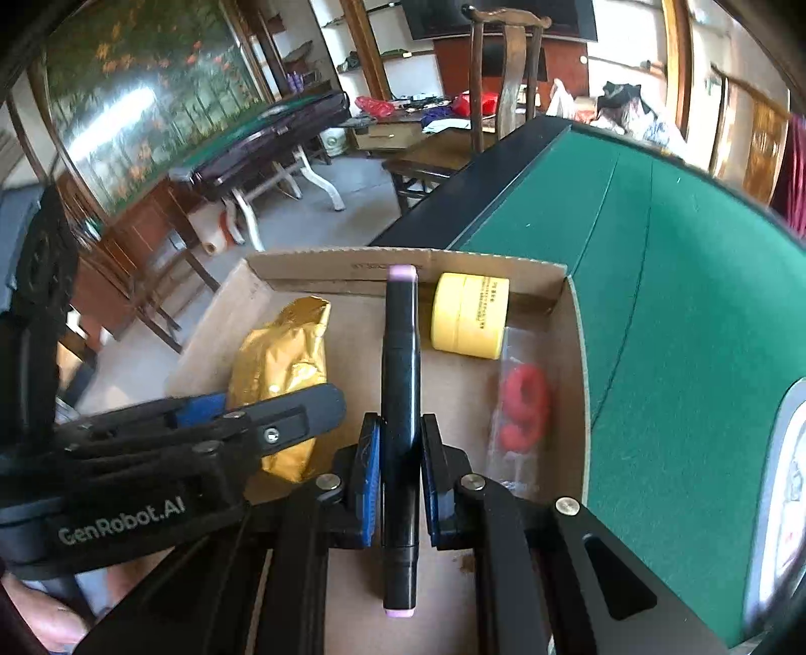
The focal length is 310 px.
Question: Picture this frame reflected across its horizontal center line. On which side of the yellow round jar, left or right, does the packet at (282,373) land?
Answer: left

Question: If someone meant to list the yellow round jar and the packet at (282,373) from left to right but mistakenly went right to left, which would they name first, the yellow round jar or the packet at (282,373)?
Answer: the yellow round jar

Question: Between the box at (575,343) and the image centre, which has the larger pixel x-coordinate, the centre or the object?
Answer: the object

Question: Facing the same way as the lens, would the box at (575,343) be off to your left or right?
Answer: right

